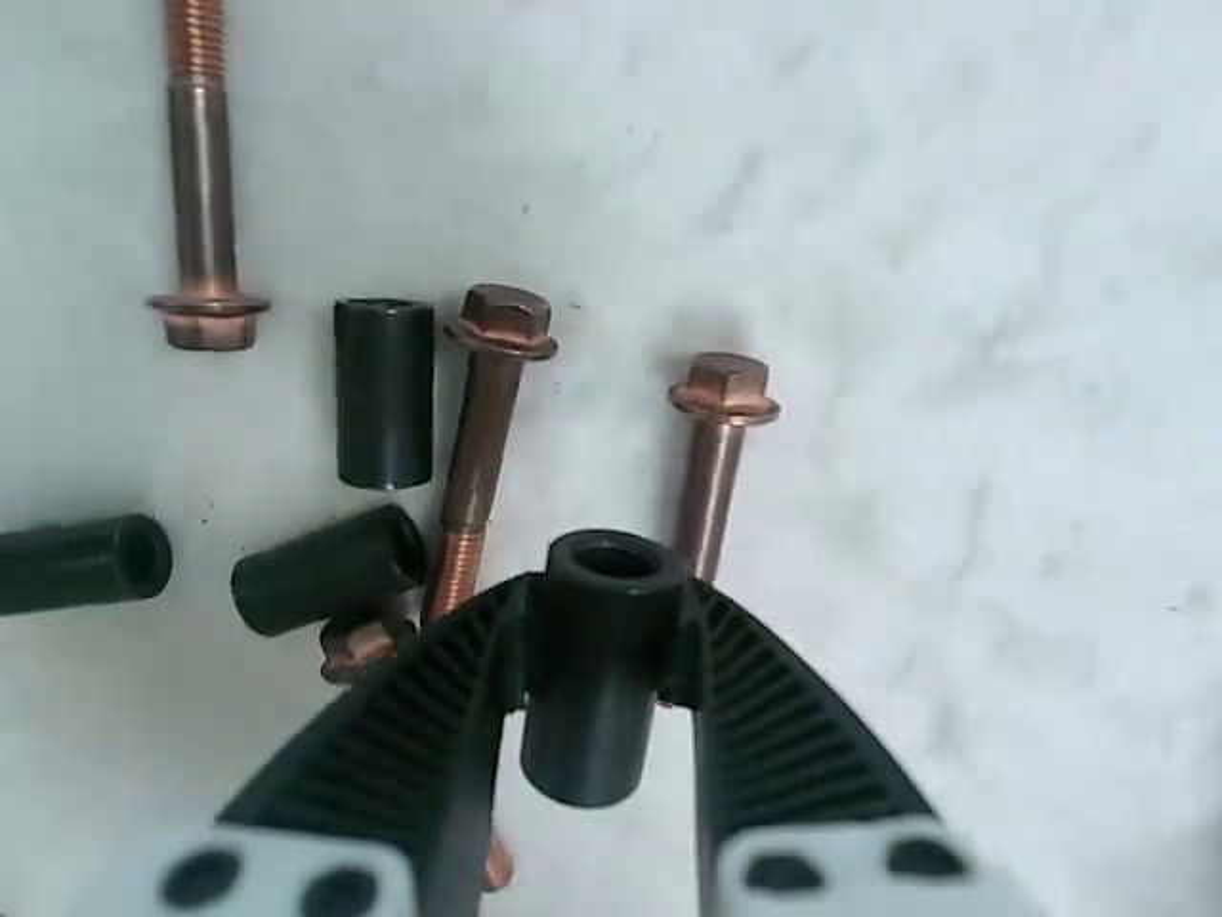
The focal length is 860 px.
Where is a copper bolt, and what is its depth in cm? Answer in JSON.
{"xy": [722, 390], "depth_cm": 14.4}
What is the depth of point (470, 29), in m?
0.141
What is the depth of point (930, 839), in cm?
7.6
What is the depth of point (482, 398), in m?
0.151
